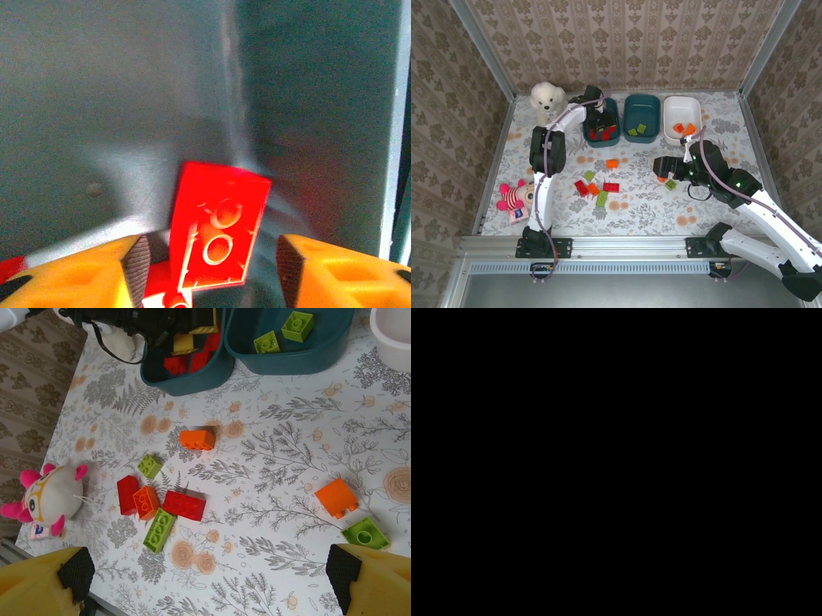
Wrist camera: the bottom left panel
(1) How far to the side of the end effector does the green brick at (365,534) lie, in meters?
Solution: Approximately 0.159 meters right.
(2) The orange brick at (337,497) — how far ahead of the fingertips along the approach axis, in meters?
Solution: 0.154 meters from the fingertips.
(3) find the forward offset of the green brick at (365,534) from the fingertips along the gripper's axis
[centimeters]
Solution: Roughly 12.5 centimeters ahead of the tips.
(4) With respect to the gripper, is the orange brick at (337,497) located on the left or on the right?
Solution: Right, as far as I can tell.
